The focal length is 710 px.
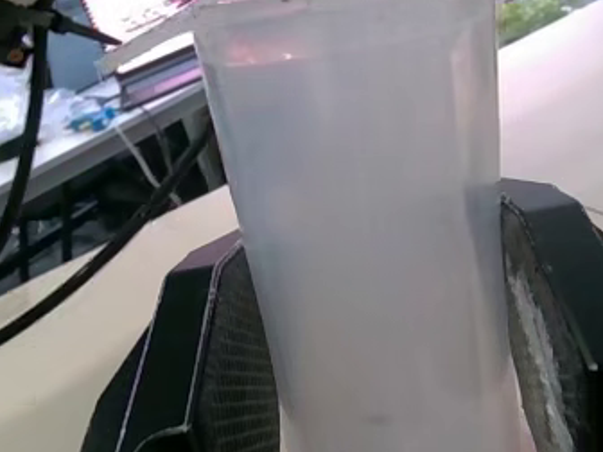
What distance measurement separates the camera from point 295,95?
0.260ft

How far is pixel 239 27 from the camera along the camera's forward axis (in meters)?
0.079

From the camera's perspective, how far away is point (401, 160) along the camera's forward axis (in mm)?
80

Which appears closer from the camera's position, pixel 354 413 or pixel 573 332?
pixel 573 332

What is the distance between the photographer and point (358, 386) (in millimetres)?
89

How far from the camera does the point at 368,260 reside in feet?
0.270

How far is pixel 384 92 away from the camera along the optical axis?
78 millimetres

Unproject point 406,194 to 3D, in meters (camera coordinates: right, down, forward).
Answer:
(0.012, -0.004, 0.081)

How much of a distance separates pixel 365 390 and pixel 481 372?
15 millimetres

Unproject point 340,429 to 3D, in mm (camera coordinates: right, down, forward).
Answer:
(5, 26, 92)

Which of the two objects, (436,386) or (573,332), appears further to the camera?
(436,386)

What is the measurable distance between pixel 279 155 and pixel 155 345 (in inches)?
1.00

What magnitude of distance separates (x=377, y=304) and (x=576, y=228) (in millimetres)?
24

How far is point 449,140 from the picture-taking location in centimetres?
8.1

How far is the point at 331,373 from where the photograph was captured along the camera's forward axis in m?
0.089

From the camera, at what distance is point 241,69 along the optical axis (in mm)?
80

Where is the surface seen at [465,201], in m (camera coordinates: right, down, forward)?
(0.019, -0.003, 0.083)

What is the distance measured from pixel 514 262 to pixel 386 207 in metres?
0.018

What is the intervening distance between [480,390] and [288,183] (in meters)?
0.036

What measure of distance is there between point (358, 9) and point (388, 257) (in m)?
0.028

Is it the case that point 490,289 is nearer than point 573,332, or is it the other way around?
point 573,332
